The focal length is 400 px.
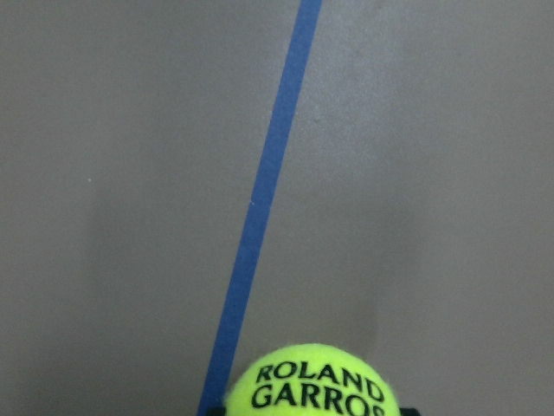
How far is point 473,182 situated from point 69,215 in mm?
195

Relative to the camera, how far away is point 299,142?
194 mm

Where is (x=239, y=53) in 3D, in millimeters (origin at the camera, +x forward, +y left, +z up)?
(193, 18, 74)

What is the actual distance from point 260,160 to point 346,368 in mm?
99

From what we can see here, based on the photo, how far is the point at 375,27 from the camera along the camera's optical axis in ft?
0.659

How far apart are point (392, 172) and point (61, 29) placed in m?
0.171

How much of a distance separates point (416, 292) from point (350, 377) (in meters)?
0.065

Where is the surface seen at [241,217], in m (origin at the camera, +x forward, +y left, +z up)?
(0.189, 0.017, -0.005)

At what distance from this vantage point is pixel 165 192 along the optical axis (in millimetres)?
186

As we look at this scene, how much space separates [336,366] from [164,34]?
0.166 meters

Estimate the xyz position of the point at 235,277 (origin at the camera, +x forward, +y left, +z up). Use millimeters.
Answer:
(187, 19, -33)

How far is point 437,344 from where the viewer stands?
7.62 inches

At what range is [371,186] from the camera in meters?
0.196

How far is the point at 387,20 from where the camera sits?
20.2 cm

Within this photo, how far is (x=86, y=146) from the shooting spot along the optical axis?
18.3 cm

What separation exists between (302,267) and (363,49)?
11.2cm

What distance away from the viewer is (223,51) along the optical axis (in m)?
0.192

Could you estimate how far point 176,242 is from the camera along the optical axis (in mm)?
185
